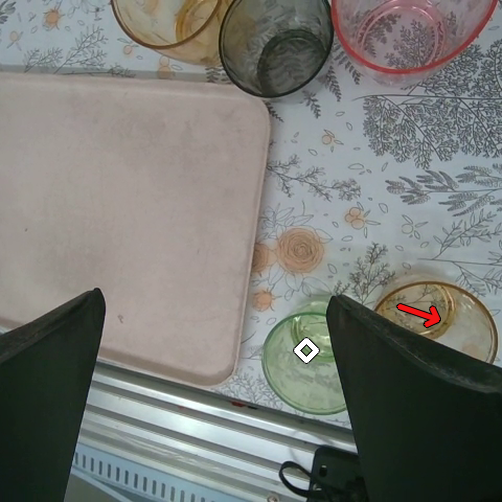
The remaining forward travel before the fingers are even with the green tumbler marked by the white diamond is 81 mm.
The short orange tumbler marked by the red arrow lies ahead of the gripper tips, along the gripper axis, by 83 mm.
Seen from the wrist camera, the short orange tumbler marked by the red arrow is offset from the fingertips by 171 mm right.
